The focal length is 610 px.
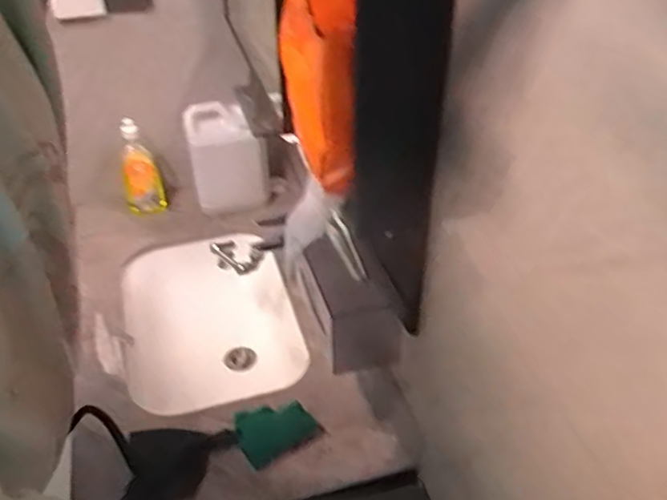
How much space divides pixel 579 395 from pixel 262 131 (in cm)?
79.6

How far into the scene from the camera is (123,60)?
1.246 metres

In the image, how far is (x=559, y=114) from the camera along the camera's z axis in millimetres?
397

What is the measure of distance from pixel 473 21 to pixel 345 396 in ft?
2.069

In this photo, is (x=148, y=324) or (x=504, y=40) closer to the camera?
(x=504, y=40)

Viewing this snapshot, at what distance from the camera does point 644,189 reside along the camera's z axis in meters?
0.338

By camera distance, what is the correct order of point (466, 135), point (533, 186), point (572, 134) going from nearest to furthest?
point (572, 134) < point (533, 186) < point (466, 135)

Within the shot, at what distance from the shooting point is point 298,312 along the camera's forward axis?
43.17 inches

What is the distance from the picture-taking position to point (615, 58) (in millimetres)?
343

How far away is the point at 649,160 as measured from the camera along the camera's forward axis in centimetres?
33.0

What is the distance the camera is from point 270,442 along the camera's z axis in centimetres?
87.0

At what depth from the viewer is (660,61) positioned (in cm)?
31.3

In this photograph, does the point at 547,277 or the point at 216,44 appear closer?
the point at 547,277

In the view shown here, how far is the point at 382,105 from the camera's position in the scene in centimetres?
63.2

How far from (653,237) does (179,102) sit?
1096 mm

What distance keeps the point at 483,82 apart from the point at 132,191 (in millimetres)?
936

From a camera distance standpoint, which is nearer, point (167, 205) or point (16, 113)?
point (16, 113)

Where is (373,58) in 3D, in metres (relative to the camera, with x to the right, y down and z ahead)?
(0.039, -0.189, 0.605)

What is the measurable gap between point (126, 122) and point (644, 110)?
106.1 cm

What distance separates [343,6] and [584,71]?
243mm

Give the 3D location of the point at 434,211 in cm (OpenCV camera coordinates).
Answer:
(10.6, -4.0, 64.1)

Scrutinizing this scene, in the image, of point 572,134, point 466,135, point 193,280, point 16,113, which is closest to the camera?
point 16,113

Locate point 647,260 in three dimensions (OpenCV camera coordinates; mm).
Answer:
(179, 6, 349)
